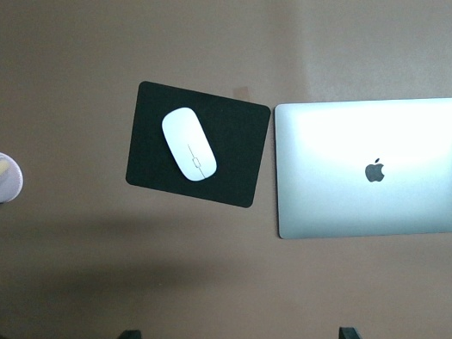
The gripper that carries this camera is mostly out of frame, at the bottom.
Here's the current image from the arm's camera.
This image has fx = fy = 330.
[request] From where the fingers are now, what move reaches the laptop near column 374, row 167? Give all three directions.
a: right: 0.18 m, up: 0.10 m and forward: 0.37 m
b: right: 0.18 m, down: 0.10 m and forward: 0.37 m
c: left: 0.18 m, down: 0.10 m and forward: 0.37 m
d: left: 0.18 m, up: 0.10 m and forward: 0.37 m
[reply] a
